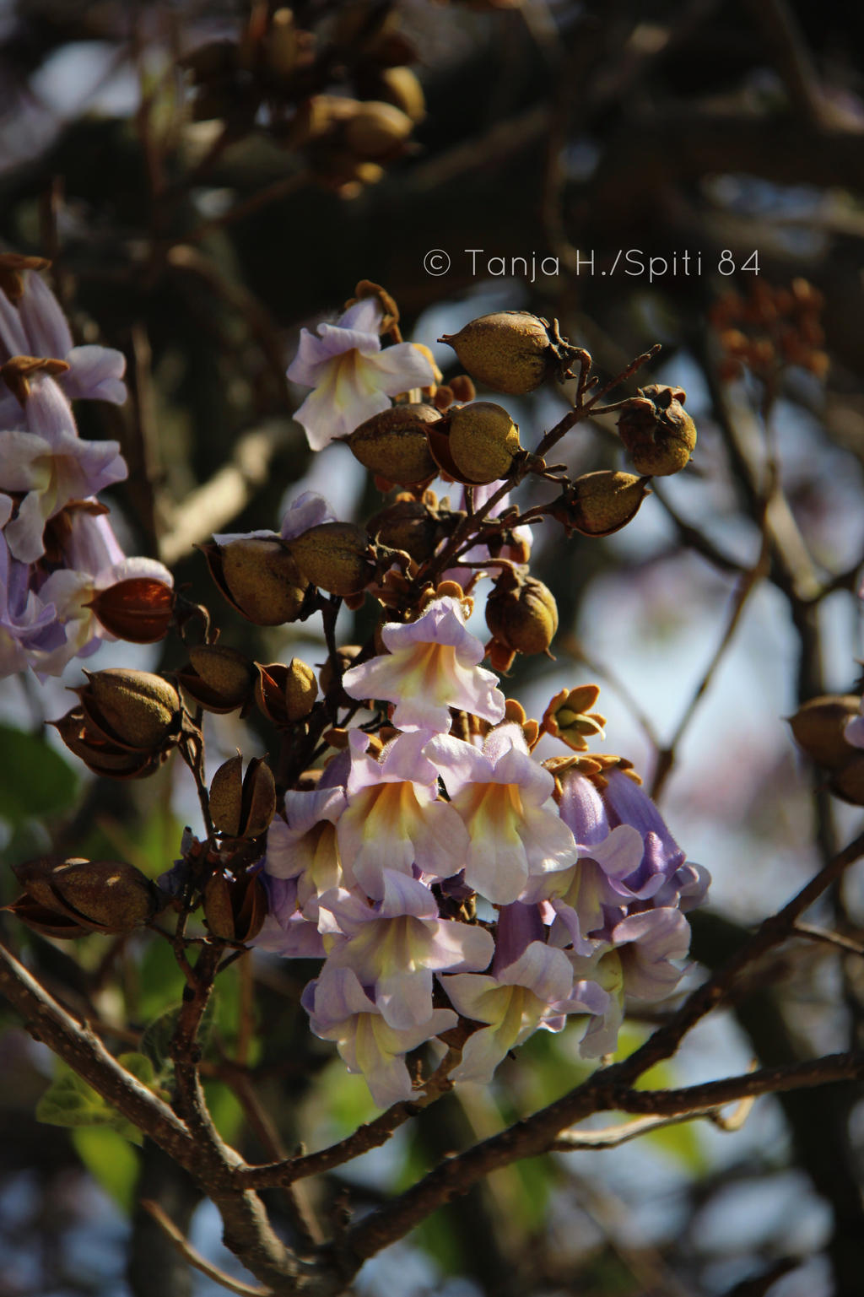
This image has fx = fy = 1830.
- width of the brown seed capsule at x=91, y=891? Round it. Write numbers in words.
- two centimetres
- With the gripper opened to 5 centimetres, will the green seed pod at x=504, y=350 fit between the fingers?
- yes
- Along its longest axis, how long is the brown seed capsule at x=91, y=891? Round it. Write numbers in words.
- four centimetres
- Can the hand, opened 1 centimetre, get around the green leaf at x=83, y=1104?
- no
